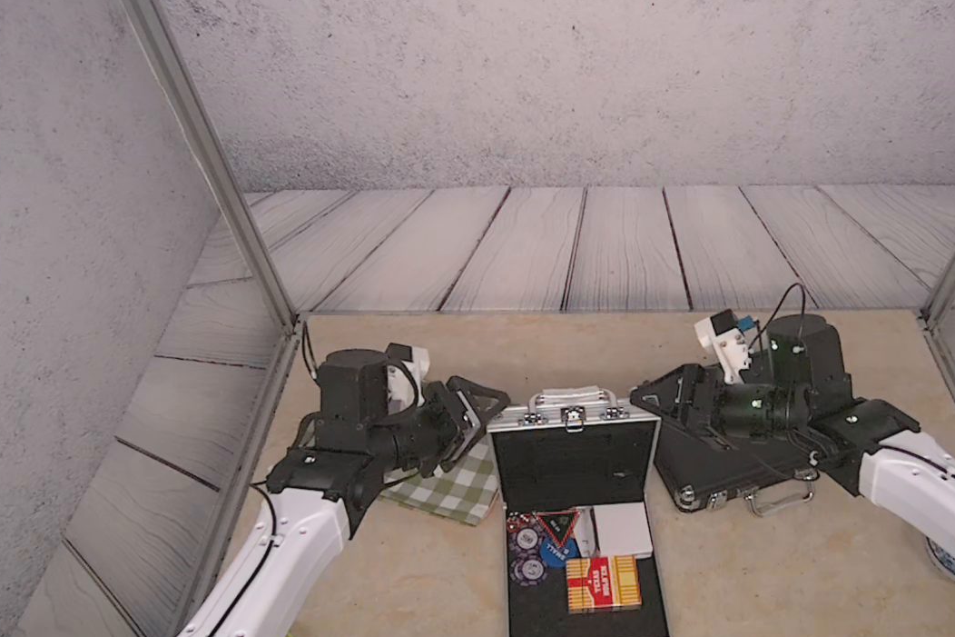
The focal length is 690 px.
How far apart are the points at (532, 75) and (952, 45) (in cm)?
56.0
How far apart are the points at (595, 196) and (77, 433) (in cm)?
75.5
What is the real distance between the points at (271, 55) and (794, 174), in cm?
77.2
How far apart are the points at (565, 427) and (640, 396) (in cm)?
10.0
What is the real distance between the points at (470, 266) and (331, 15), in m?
0.437
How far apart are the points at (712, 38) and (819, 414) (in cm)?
54.7
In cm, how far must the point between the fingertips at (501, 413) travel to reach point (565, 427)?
7.7
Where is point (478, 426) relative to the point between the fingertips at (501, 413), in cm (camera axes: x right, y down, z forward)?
-1.4, 0.7, -9.2
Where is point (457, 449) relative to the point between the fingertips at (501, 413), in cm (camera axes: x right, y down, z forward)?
-3.8, 3.1, -8.2
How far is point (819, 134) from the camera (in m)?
1.006
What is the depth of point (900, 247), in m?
1.173
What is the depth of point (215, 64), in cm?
92.2
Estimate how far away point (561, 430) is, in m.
0.791
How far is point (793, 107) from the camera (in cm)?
98.0
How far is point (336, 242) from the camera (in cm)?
115.6
